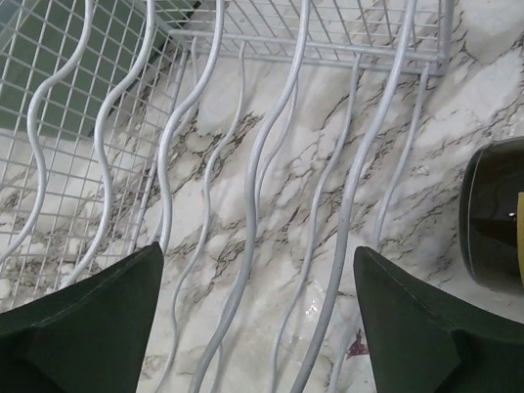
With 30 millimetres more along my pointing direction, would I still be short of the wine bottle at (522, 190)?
no
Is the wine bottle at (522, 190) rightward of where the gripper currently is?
yes
